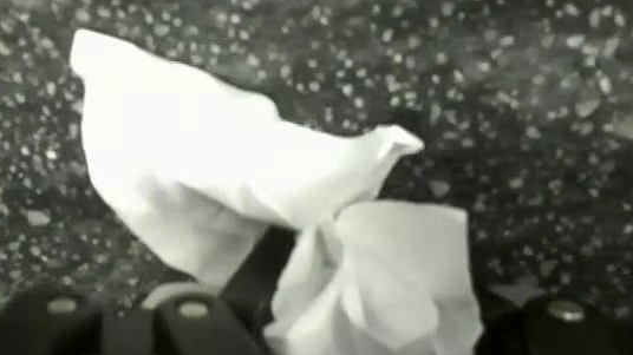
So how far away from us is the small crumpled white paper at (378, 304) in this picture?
In camera coordinates, the small crumpled white paper at (378, 304) has a depth of 13.5 centimeters.

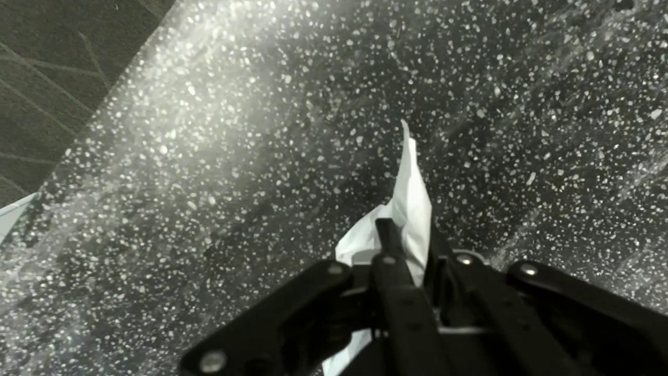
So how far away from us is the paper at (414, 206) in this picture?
In camera coordinates, the paper at (414, 206) has a depth of 15.2 centimeters.

